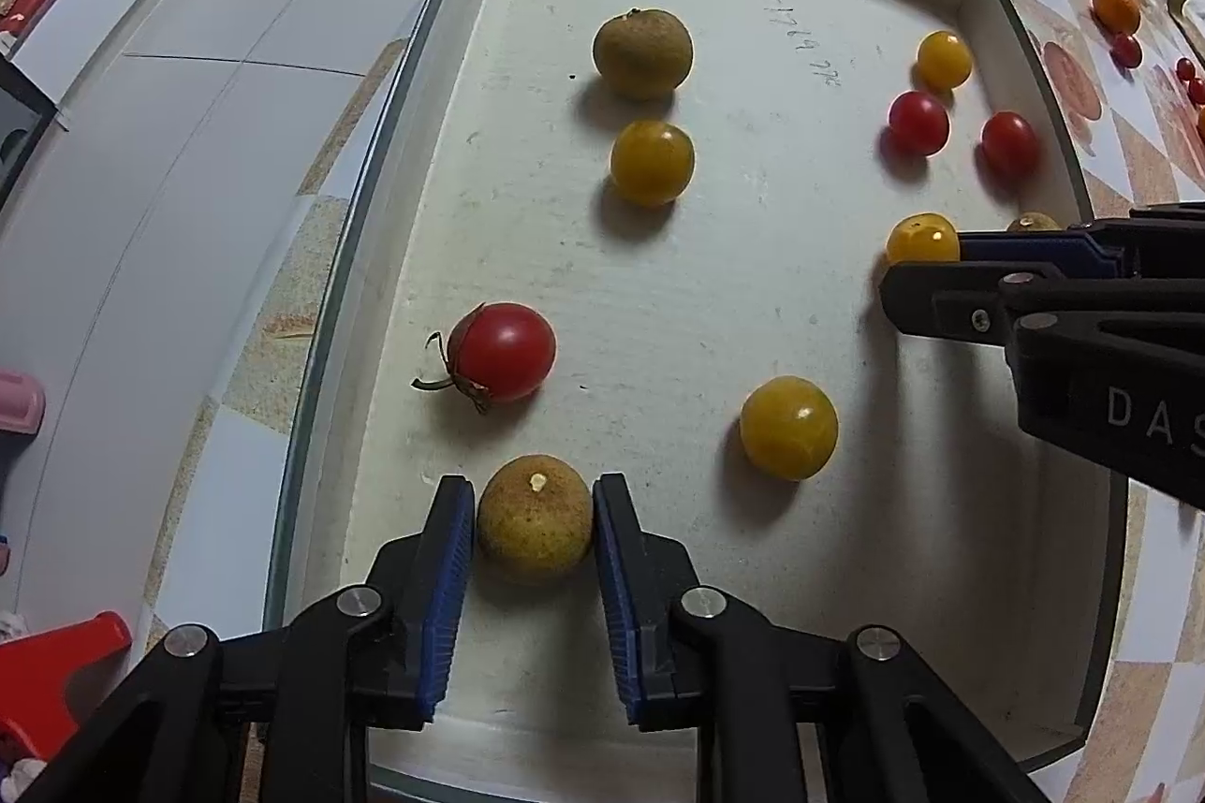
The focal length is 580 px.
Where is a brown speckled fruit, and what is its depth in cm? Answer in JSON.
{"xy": [536, 518], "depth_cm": 10.5}
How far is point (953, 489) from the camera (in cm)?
12.4
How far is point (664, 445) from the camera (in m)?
0.13
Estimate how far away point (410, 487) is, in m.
0.13
